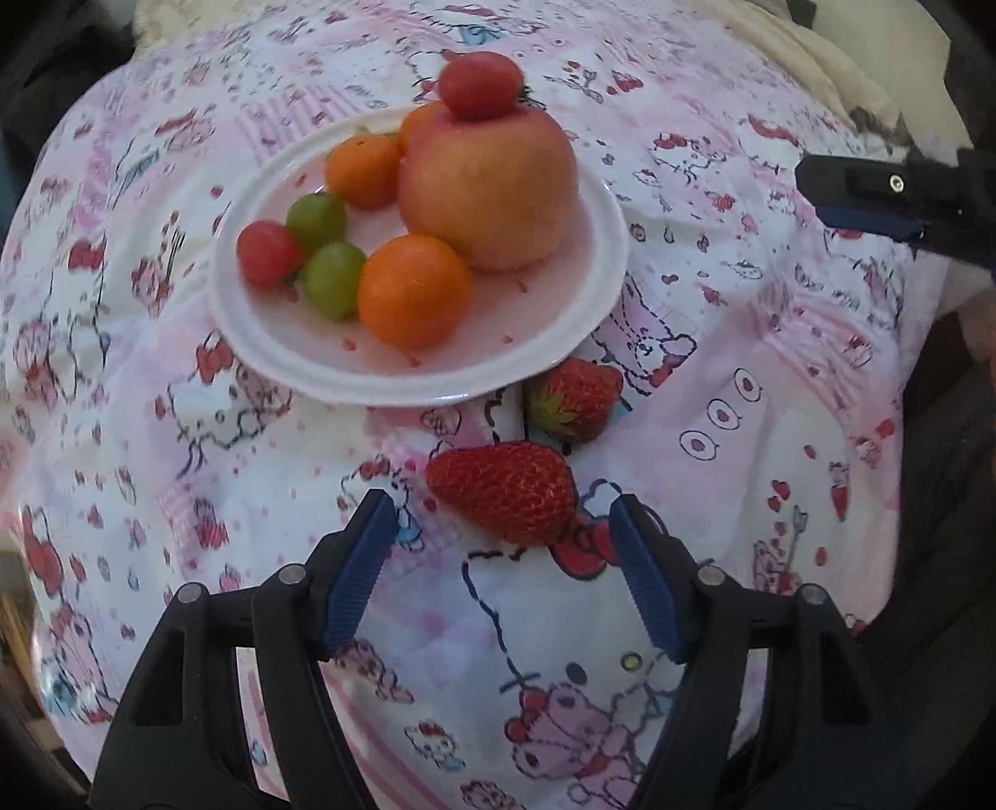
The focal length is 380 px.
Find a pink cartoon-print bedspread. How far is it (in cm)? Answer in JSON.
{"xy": [716, 374], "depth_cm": 16.1}
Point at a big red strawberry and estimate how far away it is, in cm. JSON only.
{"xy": [503, 490], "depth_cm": 11.2}
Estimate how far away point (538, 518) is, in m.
0.109
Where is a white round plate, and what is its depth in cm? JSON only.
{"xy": [598, 300], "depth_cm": 14.6}
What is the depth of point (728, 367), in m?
0.163
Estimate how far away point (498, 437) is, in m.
0.138
